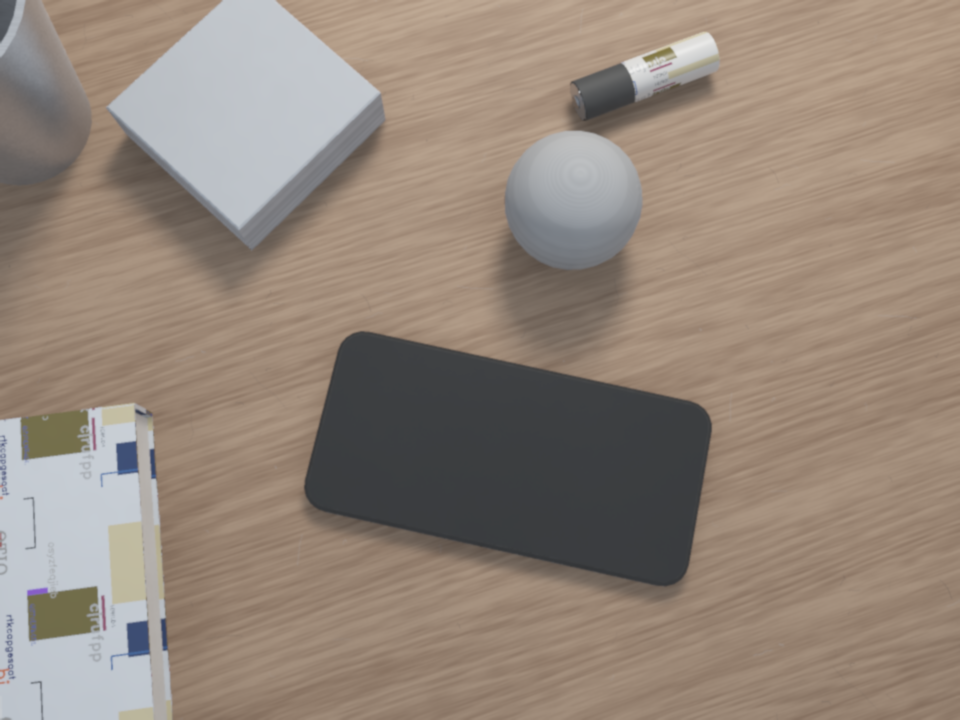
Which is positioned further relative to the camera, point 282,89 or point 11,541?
point 282,89

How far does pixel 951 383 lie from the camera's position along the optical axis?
0.436 meters

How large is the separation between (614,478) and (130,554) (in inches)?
7.60

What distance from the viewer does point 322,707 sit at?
0.405m

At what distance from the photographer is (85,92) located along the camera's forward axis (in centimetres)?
46.0

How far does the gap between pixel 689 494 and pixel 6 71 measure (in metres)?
0.304

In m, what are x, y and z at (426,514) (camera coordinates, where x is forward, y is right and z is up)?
(0.413, -0.022, -0.063)

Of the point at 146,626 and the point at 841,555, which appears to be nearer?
the point at 146,626

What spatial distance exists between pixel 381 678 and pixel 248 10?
0.939 ft

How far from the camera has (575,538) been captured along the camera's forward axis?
0.412m

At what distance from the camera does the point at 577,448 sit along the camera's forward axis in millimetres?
420

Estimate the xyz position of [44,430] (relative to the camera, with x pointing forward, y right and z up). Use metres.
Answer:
(0.403, -0.172, -0.028)

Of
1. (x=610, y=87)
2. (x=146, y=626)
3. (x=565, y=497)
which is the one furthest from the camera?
(x=610, y=87)

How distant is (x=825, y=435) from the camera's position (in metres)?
0.430

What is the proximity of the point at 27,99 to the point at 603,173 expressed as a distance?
0.727 feet

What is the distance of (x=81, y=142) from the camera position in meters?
0.449

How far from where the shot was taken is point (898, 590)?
41.7cm
